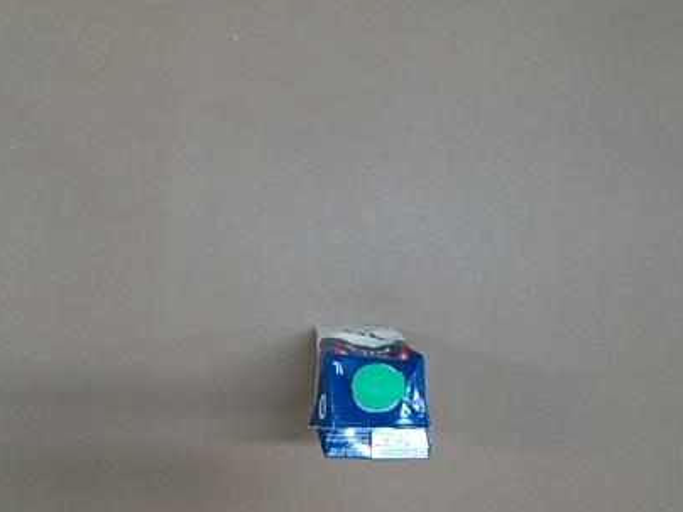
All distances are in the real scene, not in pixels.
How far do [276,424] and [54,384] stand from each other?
0.720 ft

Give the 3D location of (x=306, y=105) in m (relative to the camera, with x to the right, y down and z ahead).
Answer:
(-0.035, -0.144, 0.647)

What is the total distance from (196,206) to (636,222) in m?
0.43

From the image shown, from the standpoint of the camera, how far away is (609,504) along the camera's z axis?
653 millimetres

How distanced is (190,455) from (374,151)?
347 mm

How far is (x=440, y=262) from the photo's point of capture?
651mm

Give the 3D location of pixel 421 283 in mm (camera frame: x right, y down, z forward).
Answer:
(78, 27, 648)

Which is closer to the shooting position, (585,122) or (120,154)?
(120,154)

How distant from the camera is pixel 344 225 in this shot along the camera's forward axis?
0.64m

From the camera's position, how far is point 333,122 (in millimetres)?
649

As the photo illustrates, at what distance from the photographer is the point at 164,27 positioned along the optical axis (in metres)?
0.64

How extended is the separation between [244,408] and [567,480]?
0.33m

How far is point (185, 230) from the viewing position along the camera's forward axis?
63.0 centimetres

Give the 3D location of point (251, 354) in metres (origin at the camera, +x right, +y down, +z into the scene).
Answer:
(-0.089, 0.096, 0.629)

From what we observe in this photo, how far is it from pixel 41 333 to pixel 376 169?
1.188 feet

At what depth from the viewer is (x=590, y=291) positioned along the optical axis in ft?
2.17

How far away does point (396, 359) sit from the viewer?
451mm

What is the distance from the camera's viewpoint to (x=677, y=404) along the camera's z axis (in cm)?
66.4

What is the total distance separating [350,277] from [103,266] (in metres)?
0.24
